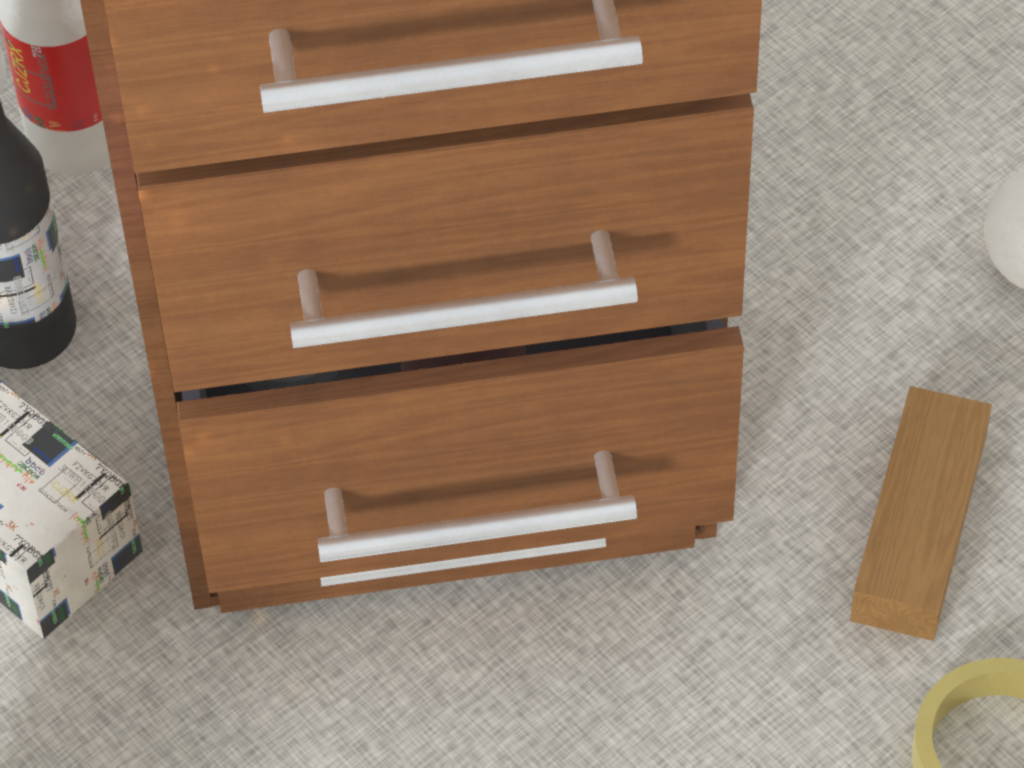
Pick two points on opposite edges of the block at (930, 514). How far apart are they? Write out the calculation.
Actual size ≈ 4.6 cm
Edge pixels: (878, 501), (963, 523)
Apparent size = √((963 − 878)² + (523 − 501)²) = 88 px
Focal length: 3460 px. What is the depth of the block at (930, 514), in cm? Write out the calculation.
Distance = focal length × actual size ÷ apparent size = 3460 × 4.6 ÷ 88 = 180.9 cm
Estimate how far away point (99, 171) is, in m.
2.005
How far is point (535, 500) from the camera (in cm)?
161.9
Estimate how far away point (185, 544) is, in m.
1.783
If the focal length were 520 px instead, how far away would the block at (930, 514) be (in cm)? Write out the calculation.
Distance = focal length × actual size ÷ apparent size = 520 × 4.6 ÷ 88 = 27.2 cm
